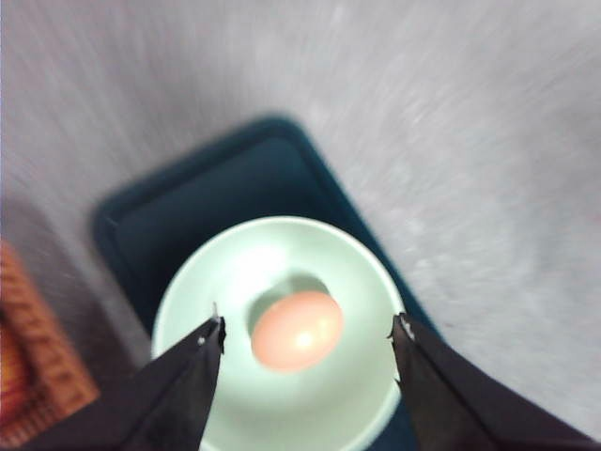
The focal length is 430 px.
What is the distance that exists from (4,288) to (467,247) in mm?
293

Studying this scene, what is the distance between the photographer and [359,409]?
9.72 inches

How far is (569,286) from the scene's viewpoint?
1.079 ft

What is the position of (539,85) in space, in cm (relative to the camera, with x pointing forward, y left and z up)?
(36.8, -19.4, 12.0)

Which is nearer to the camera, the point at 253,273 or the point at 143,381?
the point at 143,381

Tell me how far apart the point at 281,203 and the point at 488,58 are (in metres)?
0.222

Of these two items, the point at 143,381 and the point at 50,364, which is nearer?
the point at 143,381

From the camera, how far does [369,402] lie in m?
0.246

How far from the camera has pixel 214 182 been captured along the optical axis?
12.06 inches

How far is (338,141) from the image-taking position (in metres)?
0.331

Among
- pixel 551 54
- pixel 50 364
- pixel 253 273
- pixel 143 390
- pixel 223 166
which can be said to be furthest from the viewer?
pixel 551 54

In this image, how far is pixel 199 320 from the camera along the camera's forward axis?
0.256 m

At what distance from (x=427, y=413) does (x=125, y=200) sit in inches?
9.98

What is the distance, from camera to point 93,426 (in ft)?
0.244

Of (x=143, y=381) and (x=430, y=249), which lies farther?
(x=430, y=249)

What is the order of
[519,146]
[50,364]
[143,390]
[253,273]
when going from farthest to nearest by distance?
[519,146], [253,273], [50,364], [143,390]

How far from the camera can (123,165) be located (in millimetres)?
303

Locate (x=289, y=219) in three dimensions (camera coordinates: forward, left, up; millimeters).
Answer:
(249, 13, 3)

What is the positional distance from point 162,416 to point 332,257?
0.622ft

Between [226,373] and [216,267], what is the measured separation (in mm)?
74

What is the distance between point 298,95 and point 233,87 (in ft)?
0.165

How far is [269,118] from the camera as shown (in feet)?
1.051

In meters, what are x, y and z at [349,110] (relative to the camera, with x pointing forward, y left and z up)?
(0.338, -0.029, 0.091)
